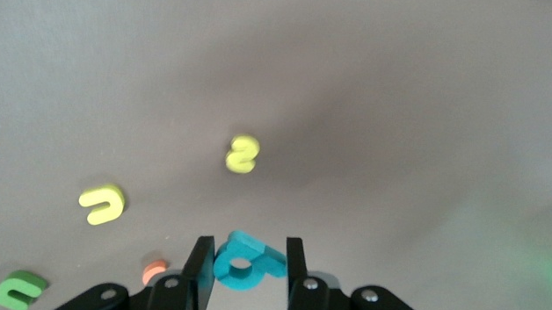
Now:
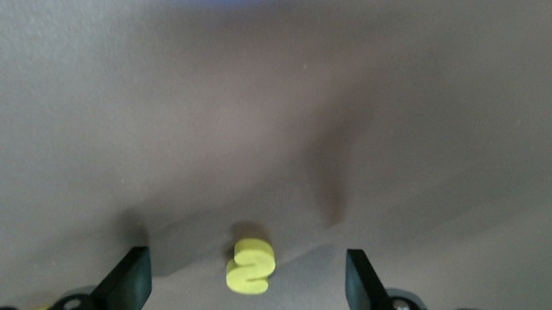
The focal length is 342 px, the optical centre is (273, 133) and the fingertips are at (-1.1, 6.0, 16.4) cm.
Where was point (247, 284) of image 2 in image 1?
[239, 164]
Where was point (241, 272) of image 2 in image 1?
[235, 156]
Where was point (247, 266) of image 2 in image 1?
[239, 151]
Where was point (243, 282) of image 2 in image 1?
[236, 163]
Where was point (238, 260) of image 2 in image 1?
[234, 146]
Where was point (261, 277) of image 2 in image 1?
[248, 159]
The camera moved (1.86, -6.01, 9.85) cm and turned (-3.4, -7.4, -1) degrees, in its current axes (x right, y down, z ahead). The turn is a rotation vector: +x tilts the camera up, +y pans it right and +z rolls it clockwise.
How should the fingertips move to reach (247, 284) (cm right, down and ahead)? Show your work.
In image 1: (239, 164)
Lens distortion: small
Without the rotation = (239, 164) rotated by (3.4, 7.4, 1) degrees = (283, 143)
Shift in y = 143 - 284 = -141 px
Pixels from centre = 143 - 133 = 10 px
Depth = (focal length · move down - pixels from centre · move ahead) / shift = (342 · (-6.01) - 10 · 9.85) / (-141) = (-2055.42 - 98.5) / (-141) = -2153.92 / (-141) = 15.3 cm
Right of the camera = (x - centre x) · depth / focal length = (247 - 273) · 15.3 / 342 = -1.2 cm
Down from the camera = (y - centre y) · depth / focal length = (284 - 133) · 15.3 / 342 = 6.8 cm
From the fingertips = (right, down, depth) - fingertips = (-1.2, 6.8, 15.3) - (-1.1, 6.0, 16.4) = (-0.1, 0.8, -1.1) cm
Would the fingertips close on that exact spot? yes
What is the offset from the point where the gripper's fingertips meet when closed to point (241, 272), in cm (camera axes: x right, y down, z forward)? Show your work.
In image 1: (235, 156)
Lens distortion: small
Without the rotation = (235, 156) rotated by (3.4, 7.4, 1) degrees = (279, 135)
Shift in y = 135 - 272 = -137 px
Pixels from centre = 135 - 133 = 2 px
Depth = (focal length · move down - pixels from centre · move ahead) / shift = (342 · (-6.01) - 2 · 9.85) / (-137) = (-2055.42 - 19.7) / (-137) = -2075.12 / (-137) = 15.1 cm
Right of the camera = (x - centre x) · depth / focal length = (241 - 273) · 15.1 / 342 = -1.4 cm
Down from the camera = (y - centre y) · depth / focal length = (272 - 133) · 15.1 / 342 = 6.1 cm
From the fingertips = (right, down, depth) - fingertips = (-1.4, 6.1, 15.1) - (-1.1, 6.0, 16.4) = (-0.3, 0.1, -1.3) cm
Would the fingertips close on that exact spot? yes
